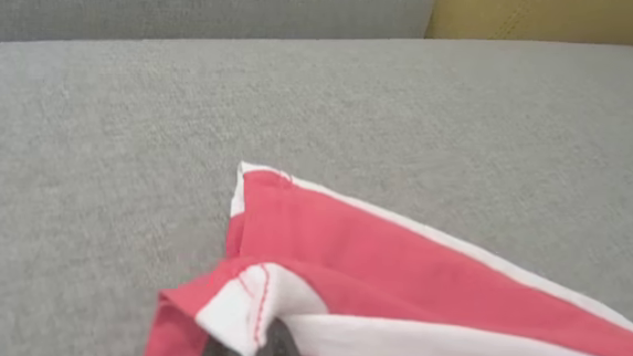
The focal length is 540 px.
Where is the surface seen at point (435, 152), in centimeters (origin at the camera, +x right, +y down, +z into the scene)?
(5.2, -1.0, 25.2)

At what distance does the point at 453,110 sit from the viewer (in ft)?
0.937

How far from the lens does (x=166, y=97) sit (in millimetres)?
212

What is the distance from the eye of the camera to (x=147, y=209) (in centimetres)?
17.0

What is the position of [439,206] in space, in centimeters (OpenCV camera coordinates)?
(4.9, 1.2, 22.8)

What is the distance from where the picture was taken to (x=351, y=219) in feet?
0.632

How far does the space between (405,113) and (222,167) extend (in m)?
0.106

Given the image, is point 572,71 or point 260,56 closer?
point 260,56

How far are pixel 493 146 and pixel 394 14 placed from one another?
0.836 feet

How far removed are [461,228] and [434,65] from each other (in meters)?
0.123

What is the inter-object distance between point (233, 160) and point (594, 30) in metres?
0.500

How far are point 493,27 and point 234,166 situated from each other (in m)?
0.427

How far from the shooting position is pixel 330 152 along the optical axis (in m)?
0.224

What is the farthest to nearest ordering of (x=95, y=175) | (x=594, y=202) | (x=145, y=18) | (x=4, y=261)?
(x=145, y=18) → (x=594, y=202) → (x=95, y=175) → (x=4, y=261)

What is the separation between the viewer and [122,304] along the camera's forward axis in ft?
0.473

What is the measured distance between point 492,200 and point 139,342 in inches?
6.48

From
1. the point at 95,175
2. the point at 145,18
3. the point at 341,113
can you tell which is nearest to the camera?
the point at 95,175

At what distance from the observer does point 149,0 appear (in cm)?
35.2

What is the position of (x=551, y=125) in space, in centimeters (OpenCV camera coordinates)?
(12.3, -2.6, 31.2)

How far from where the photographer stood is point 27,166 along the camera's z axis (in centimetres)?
16.4

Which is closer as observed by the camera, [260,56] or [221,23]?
[260,56]

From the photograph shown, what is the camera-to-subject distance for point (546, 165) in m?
0.281

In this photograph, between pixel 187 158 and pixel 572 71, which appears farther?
pixel 572 71
